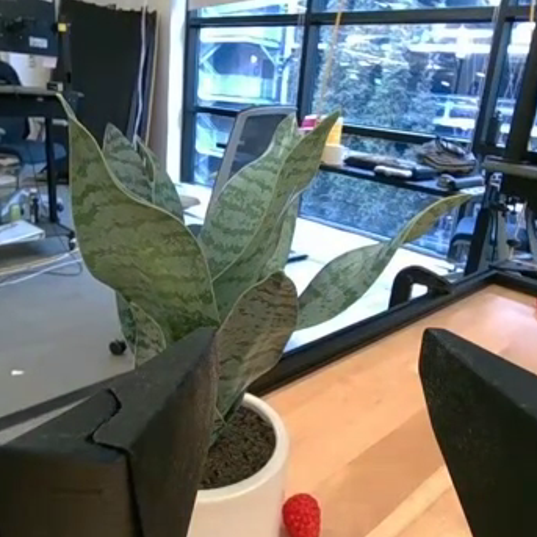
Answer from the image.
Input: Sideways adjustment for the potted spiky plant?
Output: left by 39 millimeters
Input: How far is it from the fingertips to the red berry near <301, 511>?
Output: 238 millimeters
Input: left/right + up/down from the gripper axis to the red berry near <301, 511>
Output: right by 4 millimeters, down by 191 millimeters
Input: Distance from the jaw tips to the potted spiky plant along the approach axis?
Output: 89 millimeters
